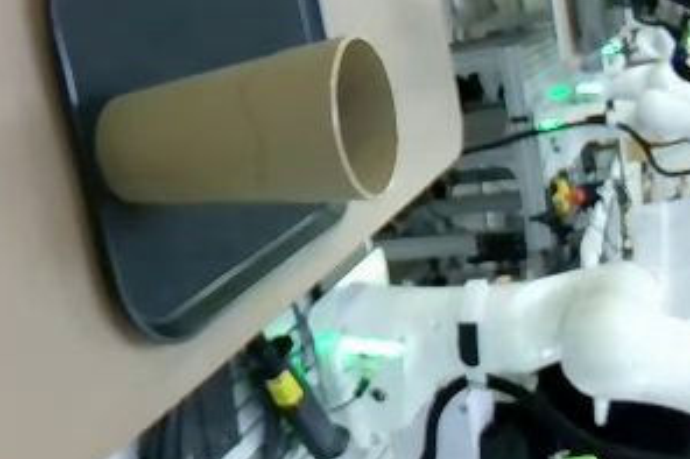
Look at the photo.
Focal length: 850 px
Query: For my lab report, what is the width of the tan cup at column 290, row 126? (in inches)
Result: approx. 2.7 inches
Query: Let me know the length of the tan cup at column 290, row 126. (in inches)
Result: approx. 6.7 inches
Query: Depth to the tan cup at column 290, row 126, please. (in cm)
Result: approx. 40.6 centimetres
